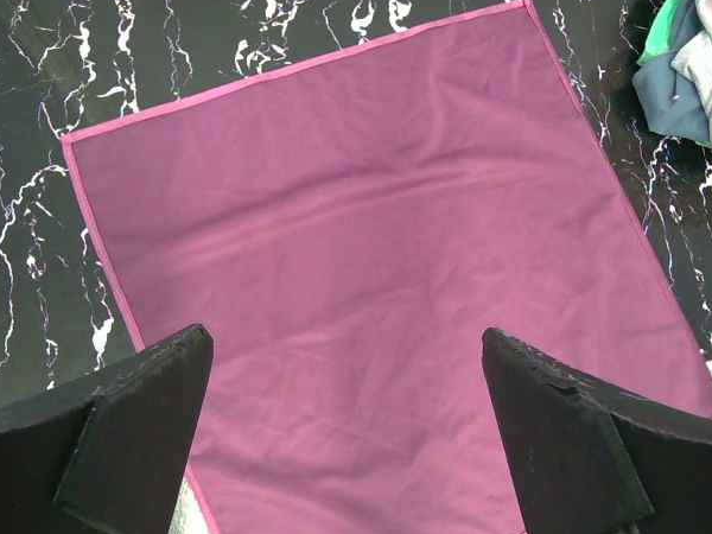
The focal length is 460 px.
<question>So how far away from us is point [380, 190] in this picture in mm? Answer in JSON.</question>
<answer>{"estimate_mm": 432}</answer>
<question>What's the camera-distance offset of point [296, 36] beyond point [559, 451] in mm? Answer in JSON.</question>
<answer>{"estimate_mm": 352}</answer>
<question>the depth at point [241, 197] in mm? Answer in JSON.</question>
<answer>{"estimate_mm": 410}</answer>
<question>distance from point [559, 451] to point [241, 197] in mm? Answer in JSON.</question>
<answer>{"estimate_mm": 359}</answer>
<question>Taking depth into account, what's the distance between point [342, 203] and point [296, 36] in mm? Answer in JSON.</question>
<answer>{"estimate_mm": 173}</answer>
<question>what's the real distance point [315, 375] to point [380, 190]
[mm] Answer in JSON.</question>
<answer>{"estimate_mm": 178}</answer>
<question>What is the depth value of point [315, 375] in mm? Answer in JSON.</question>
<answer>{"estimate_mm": 391}</answer>
